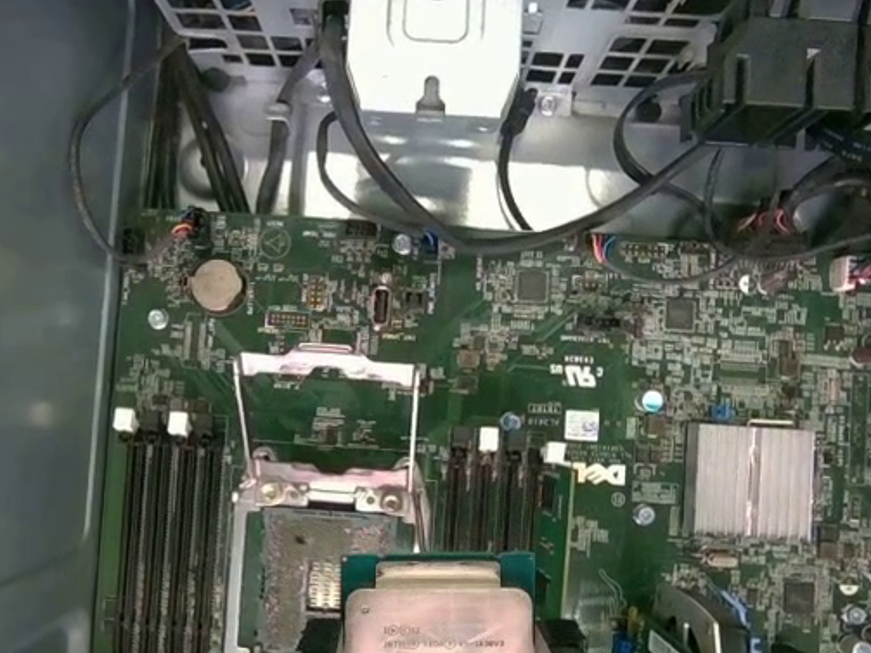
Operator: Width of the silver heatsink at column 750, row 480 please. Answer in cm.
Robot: I'd put it at 4.6cm.
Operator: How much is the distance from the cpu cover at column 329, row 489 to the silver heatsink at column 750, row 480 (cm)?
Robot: About 15.7cm.
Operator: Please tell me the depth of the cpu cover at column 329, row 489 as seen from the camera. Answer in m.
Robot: It's roughly 0.262m from the lens.
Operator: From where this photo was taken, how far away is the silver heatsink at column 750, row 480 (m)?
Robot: Depth: 0.254m.
